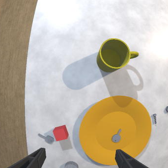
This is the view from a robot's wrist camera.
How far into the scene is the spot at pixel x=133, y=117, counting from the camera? ~35.1 centimeters
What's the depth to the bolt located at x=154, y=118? ~34.7 centimeters
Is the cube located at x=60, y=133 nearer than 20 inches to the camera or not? Yep
